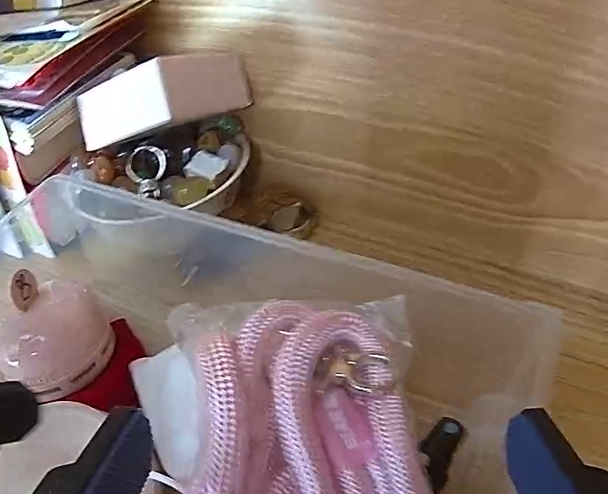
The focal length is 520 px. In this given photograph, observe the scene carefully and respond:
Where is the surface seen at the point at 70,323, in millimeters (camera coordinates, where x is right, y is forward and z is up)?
(-103, 212, -32)

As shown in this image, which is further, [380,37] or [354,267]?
[380,37]

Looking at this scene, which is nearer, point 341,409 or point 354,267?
point 341,409

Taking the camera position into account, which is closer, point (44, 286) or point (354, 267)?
point (354, 267)

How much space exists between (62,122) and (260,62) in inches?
4.54

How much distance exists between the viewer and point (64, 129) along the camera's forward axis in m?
0.269

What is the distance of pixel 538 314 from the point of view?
16.8cm

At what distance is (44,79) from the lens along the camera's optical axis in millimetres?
234

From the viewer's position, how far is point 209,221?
0.706 feet

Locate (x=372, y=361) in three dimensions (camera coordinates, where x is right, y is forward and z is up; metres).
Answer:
(0.022, 0.164, -0.037)

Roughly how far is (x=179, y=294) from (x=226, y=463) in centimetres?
15.1

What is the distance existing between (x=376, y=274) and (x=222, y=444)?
8.6 centimetres

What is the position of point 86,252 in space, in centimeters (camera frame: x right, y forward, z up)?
(-12.5, 28.2, -0.2)

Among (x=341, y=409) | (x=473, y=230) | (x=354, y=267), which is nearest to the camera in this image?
(x=341, y=409)

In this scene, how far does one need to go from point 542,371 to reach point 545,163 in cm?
13.0

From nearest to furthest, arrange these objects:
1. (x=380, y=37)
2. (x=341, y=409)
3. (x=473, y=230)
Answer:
(x=341, y=409), (x=380, y=37), (x=473, y=230)

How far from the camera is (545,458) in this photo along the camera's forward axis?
3.39 inches

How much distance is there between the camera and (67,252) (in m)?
0.313

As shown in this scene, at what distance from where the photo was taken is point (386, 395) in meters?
0.155

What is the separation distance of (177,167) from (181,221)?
2.36 inches

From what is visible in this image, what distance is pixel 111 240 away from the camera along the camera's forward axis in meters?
0.263

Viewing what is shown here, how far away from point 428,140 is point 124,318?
0.605ft

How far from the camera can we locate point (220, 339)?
0.166 m
